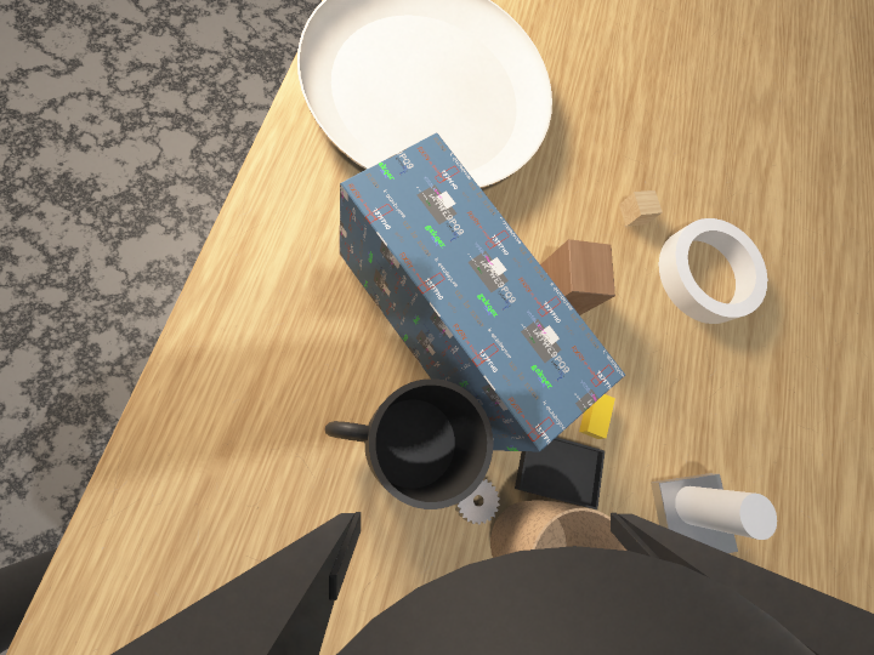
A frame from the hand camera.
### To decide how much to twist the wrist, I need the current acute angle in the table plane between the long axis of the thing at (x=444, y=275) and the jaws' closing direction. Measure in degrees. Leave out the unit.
52

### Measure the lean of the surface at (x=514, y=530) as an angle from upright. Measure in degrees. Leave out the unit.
2

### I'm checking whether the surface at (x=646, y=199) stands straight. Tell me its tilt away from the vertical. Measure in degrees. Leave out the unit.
90

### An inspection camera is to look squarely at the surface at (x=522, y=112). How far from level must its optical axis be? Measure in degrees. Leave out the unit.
67

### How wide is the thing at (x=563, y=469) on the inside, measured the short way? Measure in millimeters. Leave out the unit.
45

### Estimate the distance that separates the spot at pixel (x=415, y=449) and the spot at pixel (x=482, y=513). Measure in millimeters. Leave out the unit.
70

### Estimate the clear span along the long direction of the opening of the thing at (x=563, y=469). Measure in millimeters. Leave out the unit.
65

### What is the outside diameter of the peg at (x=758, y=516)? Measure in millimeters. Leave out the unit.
31

